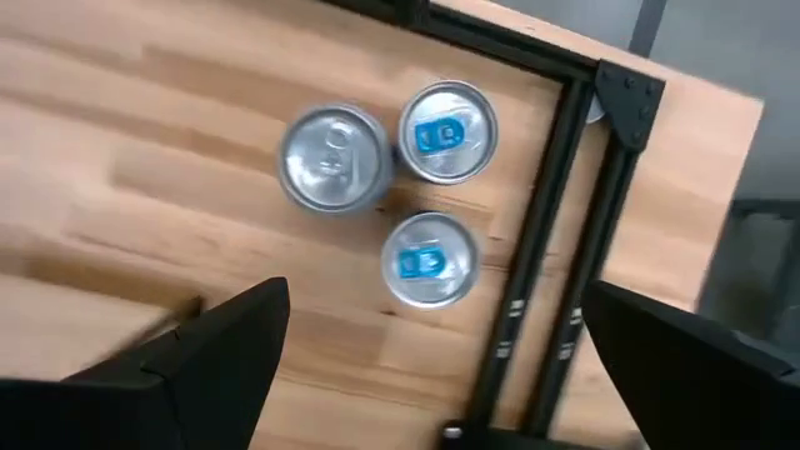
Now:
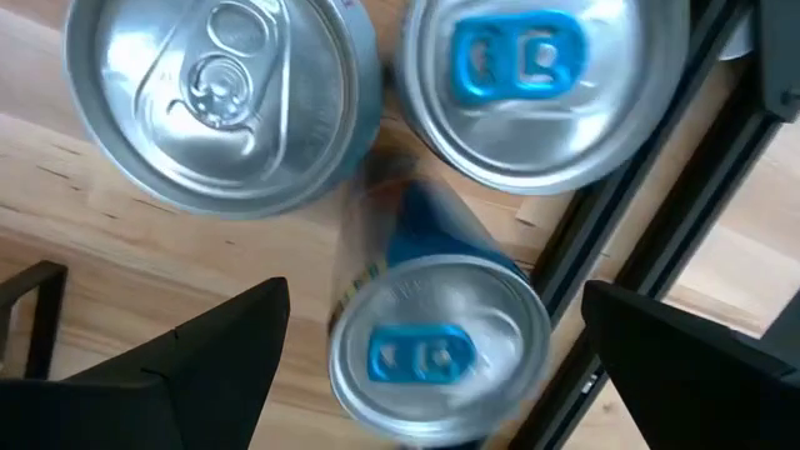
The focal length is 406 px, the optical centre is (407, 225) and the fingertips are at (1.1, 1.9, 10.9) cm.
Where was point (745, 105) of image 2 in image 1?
[613, 147]
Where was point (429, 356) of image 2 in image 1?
[426, 262]
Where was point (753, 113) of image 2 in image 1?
[618, 150]
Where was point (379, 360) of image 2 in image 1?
[404, 267]
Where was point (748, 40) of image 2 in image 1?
[600, 109]
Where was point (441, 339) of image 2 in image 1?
[430, 253]
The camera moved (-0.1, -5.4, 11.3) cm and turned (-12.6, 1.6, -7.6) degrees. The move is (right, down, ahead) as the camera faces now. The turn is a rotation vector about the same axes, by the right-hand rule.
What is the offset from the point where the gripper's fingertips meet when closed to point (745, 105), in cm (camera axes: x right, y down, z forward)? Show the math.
Match in image 1: (613, 147)
Lens distortion: small
With the camera's turn undone = (613, 147) rotated by (12.6, -1.6, 7.6) degrees = (626, 80)
Parallax in x = 626 − 745 = -119 px
Pixels from centre = 626 − 407 = 219 px
Depth = (focal length × move right − pixels from centre × move ahead) / parallax = (406 × (-0.1) − 219 × 11.3) / (-119) = (-40.6 − 2474.7) / (-119) = -2515.3 / (-119) = 21.1 cm
Right of the camera ≈ 17.8 cm
Down from the camera ≈ -6.3 cm
From the fingertips = (right, down, depth) − fingertips = (17.8, -6.3, 21.1) − (1.1, 1.9, 10.9) = (16.7, -8.2, 10.2) cm
Is that point where the fingertips would close? no
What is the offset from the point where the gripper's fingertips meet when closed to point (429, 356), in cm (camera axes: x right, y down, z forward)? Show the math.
Match in image 1: (426, 262)
Lens distortion: small
With the camera's turn undone = (426, 262) rotated by (12.6, -1.6, 7.6) degrees = (416, 174)
Parallax in y = 174 − 356 = -182 px
Pixels from centre = 174 − 225 = -51 px
Depth = (focal length × move down − pixels from centre × move ahead) / parallax = (406 × (-5.4) − (-51) × 11.3) / (-182) = (-2192.4 − (-576.3)) / (-182) = -1616.1 / (-182) = 8.9 cm
Right of the camera = (x − centre x) × depth / focal length = (429 − 407) × 8.9 / 406 = 0.5 cm
Down from the camera = (y − centre y) × depth / focal length = (356 − 225) × 8.9 / 406 = 2.9 cm
From the fingertips = (right, down, depth) − fingertips = (0.5, 2.9, 8.9) − (1.1, 1.9, 10.9) = (-0.6, 1.0, -2.0) cm
Is that point where the fingertips would close? yes
